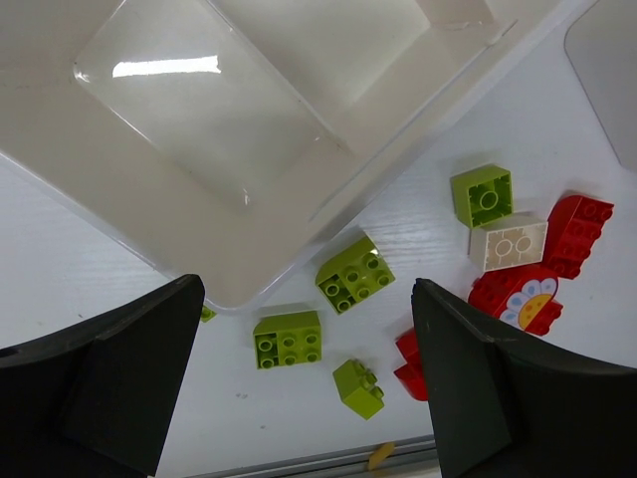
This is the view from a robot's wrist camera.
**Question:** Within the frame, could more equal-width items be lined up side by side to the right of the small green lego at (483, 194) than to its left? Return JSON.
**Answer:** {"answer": "no"}

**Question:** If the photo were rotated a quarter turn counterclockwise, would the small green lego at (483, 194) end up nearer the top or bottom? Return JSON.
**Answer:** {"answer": "top"}

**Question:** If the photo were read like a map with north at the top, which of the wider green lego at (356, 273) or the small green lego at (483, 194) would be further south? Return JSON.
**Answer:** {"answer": "the wider green lego"}

